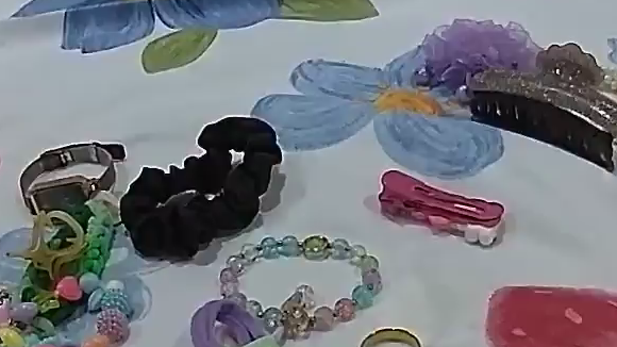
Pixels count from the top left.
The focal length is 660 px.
<question>Which vertical line of a 3x3 composition grid lies farther from the black scrunchie: left or right?</question>
<answer>Right</answer>
<question>To move the black scrunchie toward the frame edge it is already nearest, should the wrist yaw right or left?</question>
<answer>Right</answer>
